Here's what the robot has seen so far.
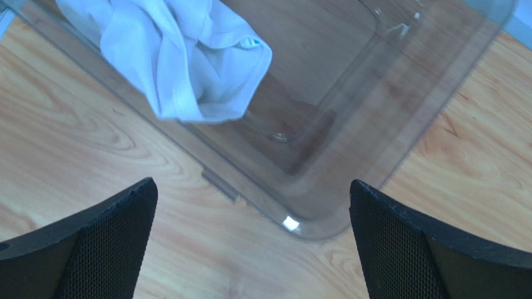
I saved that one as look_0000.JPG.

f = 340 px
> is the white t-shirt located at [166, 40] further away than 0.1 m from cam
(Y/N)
Y
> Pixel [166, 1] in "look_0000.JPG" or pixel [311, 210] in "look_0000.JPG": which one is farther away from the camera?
pixel [311, 210] in "look_0000.JPG"
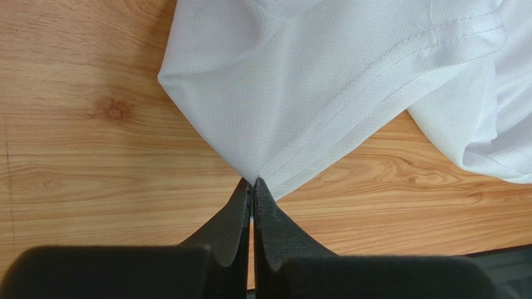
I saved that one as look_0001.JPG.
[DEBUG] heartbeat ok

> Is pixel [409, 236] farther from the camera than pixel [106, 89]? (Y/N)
Y
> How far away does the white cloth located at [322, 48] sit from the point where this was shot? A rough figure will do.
~0.15 m
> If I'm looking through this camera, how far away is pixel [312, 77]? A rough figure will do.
~0.16 m
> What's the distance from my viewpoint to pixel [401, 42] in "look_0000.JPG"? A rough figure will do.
~0.38 m
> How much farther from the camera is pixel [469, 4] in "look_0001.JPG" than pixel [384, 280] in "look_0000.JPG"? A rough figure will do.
0.05 m
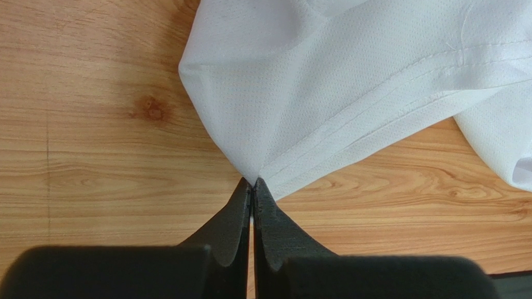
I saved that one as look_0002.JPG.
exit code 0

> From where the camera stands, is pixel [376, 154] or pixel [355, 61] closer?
pixel [355, 61]
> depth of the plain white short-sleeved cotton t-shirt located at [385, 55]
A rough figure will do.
~0.15 m
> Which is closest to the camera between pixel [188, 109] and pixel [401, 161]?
pixel [188, 109]
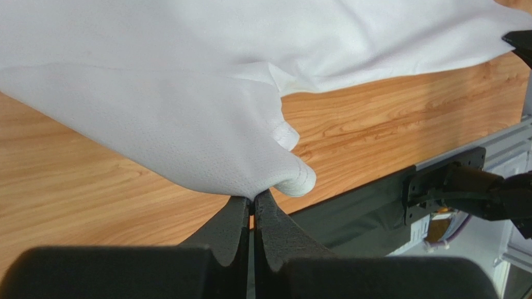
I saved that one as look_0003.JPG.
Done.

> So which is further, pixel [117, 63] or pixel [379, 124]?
pixel [379, 124]
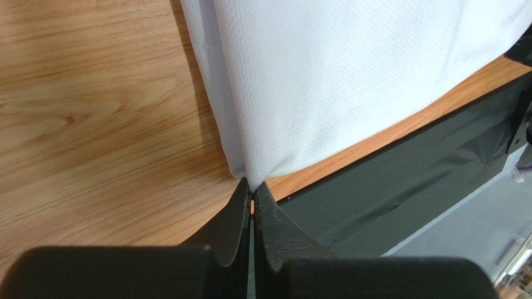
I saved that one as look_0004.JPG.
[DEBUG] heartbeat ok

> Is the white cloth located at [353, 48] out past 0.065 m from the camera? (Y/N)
Y
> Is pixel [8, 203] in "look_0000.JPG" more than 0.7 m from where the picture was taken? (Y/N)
N
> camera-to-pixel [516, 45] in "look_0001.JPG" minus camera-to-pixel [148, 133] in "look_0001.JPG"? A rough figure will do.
~0.05 m
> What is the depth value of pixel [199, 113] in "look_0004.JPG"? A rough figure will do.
~0.13 m
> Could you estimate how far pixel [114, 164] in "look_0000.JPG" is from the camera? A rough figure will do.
~0.33 m
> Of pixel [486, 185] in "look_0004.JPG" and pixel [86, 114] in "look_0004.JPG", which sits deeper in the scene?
pixel [486, 185] in "look_0004.JPG"
